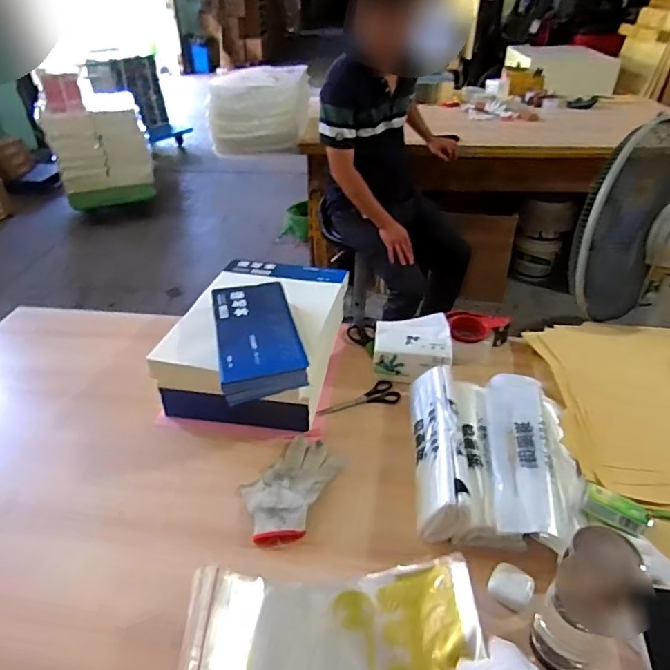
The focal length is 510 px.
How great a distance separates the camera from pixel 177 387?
844 mm

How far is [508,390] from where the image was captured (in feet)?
2.80

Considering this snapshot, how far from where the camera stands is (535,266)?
2.72m

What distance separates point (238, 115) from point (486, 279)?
1.31 meters

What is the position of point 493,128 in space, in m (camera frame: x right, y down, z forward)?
(0.790, -1.027, 2.520)

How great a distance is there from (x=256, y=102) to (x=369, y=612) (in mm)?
1978

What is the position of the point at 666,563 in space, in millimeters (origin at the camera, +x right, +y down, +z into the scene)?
(423, 292, 646)

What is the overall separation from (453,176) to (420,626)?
1939mm

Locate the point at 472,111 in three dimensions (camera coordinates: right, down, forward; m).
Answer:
(0.721, -1.175, 2.660)

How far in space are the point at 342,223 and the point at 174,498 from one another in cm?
134.5

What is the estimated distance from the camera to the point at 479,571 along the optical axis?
651 millimetres

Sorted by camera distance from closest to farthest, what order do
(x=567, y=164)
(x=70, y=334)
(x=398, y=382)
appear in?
(x=398, y=382) < (x=70, y=334) < (x=567, y=164)

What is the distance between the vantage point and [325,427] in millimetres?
860

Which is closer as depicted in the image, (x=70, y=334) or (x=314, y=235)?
(x=70, y=334)

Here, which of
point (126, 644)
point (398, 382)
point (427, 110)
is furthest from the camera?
point (427, 110)

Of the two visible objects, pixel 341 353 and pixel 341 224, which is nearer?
pixel 341 353

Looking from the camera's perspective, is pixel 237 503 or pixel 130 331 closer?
pixel 237 503

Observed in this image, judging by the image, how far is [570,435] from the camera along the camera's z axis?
2.668 feet

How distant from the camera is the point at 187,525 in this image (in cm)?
70.3

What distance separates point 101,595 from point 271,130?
74.97 inches

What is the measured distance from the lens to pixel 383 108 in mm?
1706

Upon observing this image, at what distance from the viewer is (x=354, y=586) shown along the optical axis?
24.36 inches

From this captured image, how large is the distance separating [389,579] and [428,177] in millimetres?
1879
